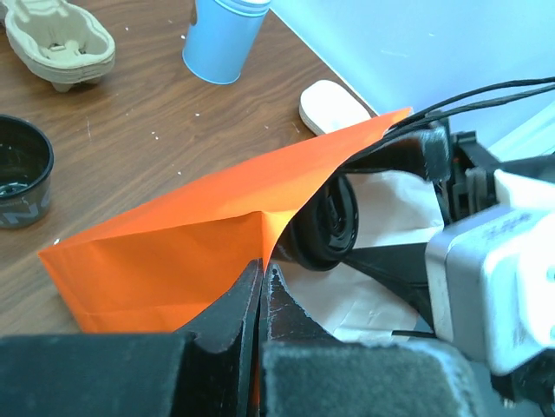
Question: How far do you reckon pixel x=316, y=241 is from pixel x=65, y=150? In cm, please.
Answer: The distance is about 36.3 cm.

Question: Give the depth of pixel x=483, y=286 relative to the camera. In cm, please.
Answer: 9.4 cm or so.

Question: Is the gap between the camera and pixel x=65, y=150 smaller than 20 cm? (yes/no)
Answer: No.

